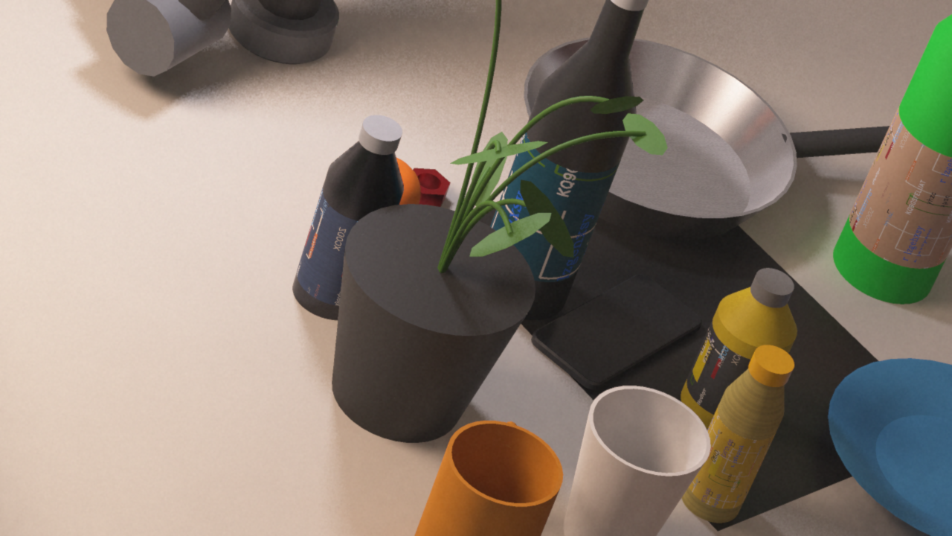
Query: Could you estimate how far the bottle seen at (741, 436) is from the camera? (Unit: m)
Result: 2.08 m
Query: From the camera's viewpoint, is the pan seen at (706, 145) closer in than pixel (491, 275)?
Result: No
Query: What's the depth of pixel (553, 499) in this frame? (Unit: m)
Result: 1.94 m
